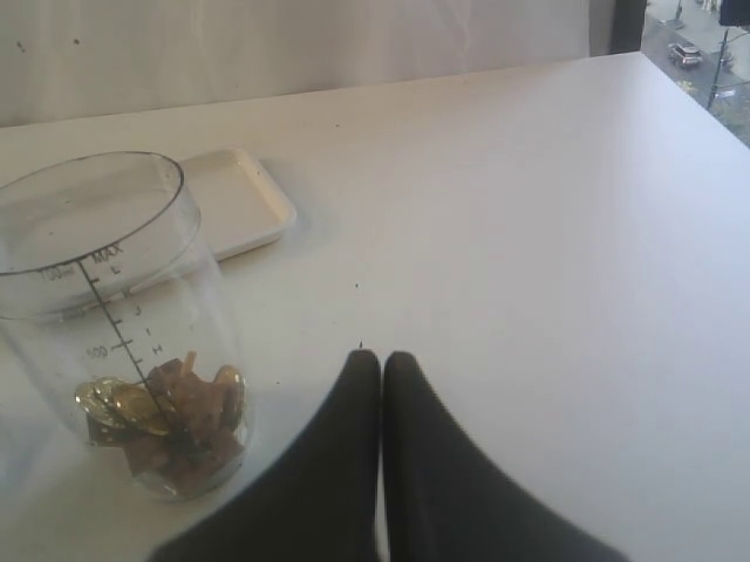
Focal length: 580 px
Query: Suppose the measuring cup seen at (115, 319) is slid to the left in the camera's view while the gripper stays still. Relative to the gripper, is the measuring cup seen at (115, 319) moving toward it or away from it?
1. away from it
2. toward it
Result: 1
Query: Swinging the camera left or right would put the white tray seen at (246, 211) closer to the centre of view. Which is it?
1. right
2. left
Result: 2
